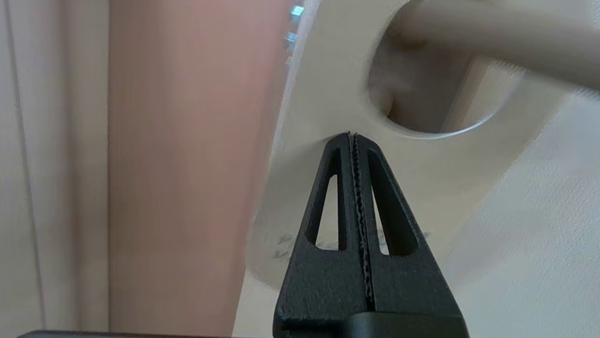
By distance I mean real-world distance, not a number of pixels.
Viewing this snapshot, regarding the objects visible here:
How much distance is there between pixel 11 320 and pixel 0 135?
9.29 inches

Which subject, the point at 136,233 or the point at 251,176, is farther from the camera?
the point at 136,233

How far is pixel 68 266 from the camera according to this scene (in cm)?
50.6

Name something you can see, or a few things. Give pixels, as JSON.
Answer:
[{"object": "white-faced sign", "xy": [315, 103]}, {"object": "handle", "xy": [538, 38]}]

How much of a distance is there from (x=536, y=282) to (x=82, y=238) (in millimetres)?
561

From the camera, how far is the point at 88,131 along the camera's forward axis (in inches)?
18.63

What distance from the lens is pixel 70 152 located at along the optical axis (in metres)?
0.45

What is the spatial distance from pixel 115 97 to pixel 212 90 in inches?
8.08

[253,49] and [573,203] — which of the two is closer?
[573,203]

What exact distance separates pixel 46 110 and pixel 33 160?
0.06 metres

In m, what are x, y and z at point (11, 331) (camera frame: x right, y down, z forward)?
(-0.353, 0.199, 0.446)

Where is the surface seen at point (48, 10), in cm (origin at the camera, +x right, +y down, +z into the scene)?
(-25.3, -15.9, 35.9)

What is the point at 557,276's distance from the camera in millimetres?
159

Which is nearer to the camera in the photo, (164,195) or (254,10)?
(254,10)

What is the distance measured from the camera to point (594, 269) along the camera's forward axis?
14.9 centimetres

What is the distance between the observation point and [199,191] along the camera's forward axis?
40.5 centimetres

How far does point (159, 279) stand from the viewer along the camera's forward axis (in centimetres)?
51.2

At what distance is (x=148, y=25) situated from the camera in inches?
15.78
